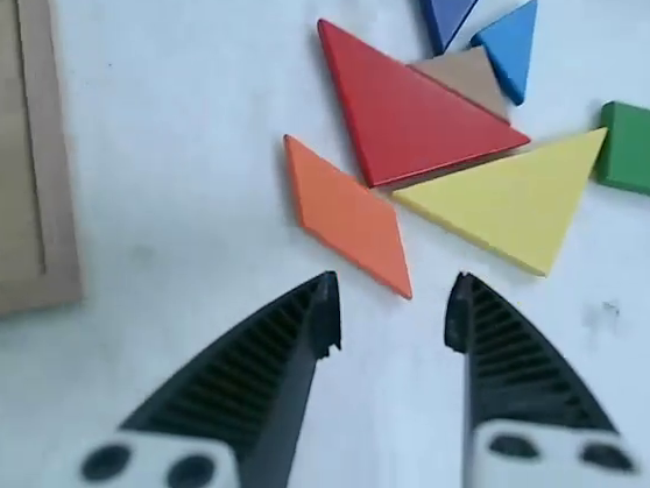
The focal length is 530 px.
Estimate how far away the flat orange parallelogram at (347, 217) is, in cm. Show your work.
Physical size ≈ 2.8 cm
Edge pixels: (327, 246), (367, 189)
Size in pixels = sqrt((367 - 327)^2 + (246 - 189)^2) = 70 px
Distance = focal length * physical size / size in pixels = 530 * 2.8 / 70 = 21.2 cm
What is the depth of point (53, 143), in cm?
18.8
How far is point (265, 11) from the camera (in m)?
0.212
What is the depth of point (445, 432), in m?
0.209
